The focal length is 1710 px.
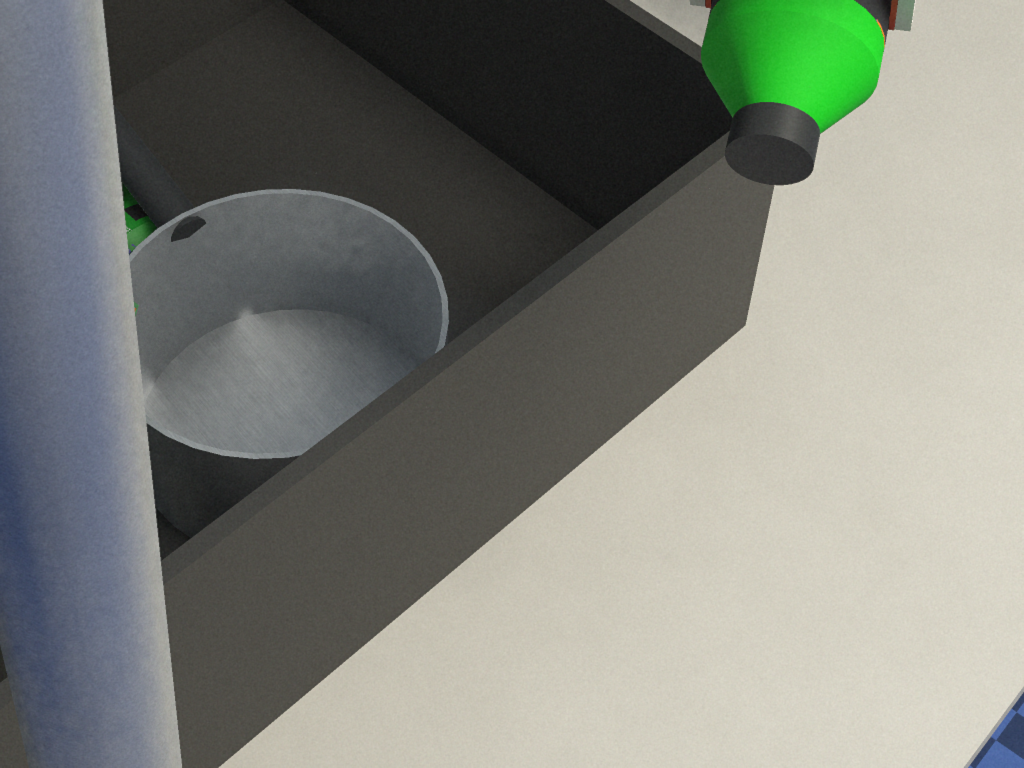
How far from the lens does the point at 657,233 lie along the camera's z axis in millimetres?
806

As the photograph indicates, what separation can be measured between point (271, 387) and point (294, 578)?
0.662 feet

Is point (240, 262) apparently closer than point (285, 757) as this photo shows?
No

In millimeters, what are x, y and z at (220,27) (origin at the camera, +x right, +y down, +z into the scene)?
(-187, -228, 1096)

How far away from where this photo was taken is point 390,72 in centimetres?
107.5

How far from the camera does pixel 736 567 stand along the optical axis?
0.871 m

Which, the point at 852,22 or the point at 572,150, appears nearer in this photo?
the point at 852,22

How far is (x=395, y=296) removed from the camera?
91.5 centimetres

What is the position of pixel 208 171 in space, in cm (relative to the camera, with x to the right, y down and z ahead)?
(-18.2, -12.8, 102.7)

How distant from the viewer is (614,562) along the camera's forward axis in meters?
0.871

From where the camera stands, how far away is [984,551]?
0.880 metres

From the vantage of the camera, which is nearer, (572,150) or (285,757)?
(285,757)

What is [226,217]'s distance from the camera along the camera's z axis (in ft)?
2.916

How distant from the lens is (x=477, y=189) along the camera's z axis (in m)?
1.023

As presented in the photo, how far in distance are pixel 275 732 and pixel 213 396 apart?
0.647 feet

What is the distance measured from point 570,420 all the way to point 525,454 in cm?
3.3

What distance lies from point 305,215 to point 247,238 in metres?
0.035
